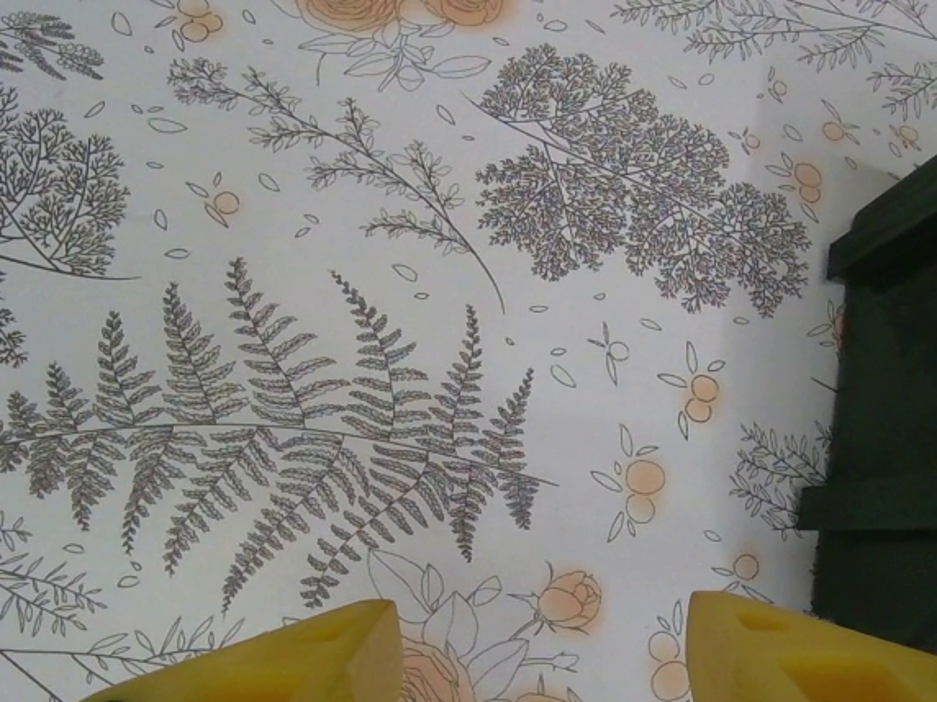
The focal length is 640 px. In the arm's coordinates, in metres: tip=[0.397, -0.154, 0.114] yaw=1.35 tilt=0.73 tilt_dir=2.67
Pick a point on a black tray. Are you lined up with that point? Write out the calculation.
Black tray: pixel (923, 511)
Going straight down, the gripper lands at: (469, 593)
Gap right in the image ≈ 0.102 m
Gap up in the image ≈ 0.019 m
Image right, in the arm's axes = (cos(yaw), sin(yaw)) = (cos(1.35), sin(1.35)) = (0.219, 0.976)
Image up, in the arm's axes = (-sin(yaw), cos(yaw)) = (-0.976, 0.219)
Move = gap right × image right + gap up × image up = 0.102 × (0.219, 0.976) + 0.019 × (-0.976, 0.219) = (0.004, 0.104) m
New position = tip + move = (0.397, -0.154) + (0.004, 0.104) = (0.401, -0.050) m
Length of the move = √(0.004² + 0.104²) = 0.104 m
Lined up (within 0.02 m)? 0.104 ≥ 0.02, so no
